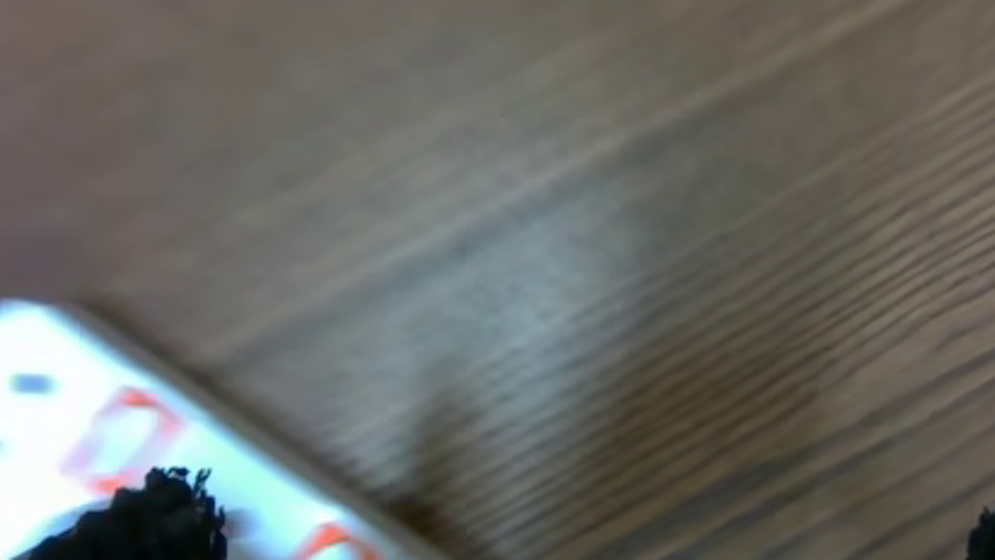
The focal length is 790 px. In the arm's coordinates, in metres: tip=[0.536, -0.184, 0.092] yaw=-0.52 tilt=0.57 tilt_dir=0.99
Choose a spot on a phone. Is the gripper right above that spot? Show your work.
Phone: pixel (22, 413)
Spot straight below the gripper: (599, 440)
Error right in the image ~ -0.123 m
Error up in the image ~ 0.007 m
Image right, in the arm's axes = (cos(yaw), sin(yaw)) = (cos(-0.52), sin(-0.52)) = (0.868, -0.497)
Image up, in the arm's axes = (-sin(yaw), cos(yaw)) = (0.497, 0.868)
Move = error right * image right + error up * image up = -0.123 * (0.868, -0.497) + 0.007 * (0.497, 0.868) = (-0.103, 0.067) m
New position = tip + move = (0.536, -0.184) + (-0.103, 0.067) = (0.433, -0.117) m
Distance to move = sqrt((-0.103)**2 + 0.067**2) = 0.123 m
Lined up (within 0.02 m)? 0.123 >= 0.02, so no
